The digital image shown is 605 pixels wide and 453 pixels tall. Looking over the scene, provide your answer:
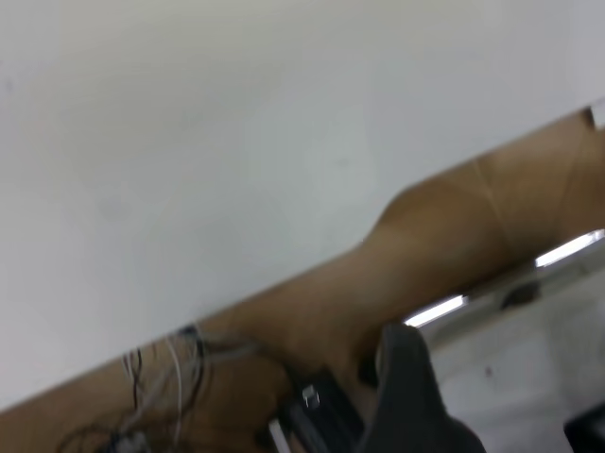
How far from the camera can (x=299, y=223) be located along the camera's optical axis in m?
0.429

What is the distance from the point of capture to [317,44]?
1.418 feet

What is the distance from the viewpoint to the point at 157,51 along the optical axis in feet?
1.406

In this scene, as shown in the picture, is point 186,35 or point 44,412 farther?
point 44,412

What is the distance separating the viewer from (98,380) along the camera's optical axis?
130.4 centimetres

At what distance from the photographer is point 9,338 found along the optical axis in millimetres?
419

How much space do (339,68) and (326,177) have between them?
0.082 m

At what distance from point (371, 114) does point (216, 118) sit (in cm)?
11.4

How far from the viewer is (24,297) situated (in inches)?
16.56

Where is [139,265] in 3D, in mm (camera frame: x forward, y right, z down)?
(424, -124, 24)

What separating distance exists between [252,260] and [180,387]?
98.6 centimetres

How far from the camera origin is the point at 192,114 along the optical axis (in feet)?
1.405

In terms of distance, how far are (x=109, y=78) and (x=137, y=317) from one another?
17.6 centimetres

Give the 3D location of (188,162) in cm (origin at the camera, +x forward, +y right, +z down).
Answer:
(42.7, -8.9, -5.2)

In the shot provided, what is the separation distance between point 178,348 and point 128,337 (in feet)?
3.068

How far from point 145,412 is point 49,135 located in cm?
101.9

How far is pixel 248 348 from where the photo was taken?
4.398ft

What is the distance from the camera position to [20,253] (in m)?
0.421

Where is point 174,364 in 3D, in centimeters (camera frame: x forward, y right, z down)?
(131.8, -30.5, 29.9)

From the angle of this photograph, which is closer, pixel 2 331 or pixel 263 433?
pixel 2 331

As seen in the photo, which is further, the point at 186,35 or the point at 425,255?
the point at 425,255
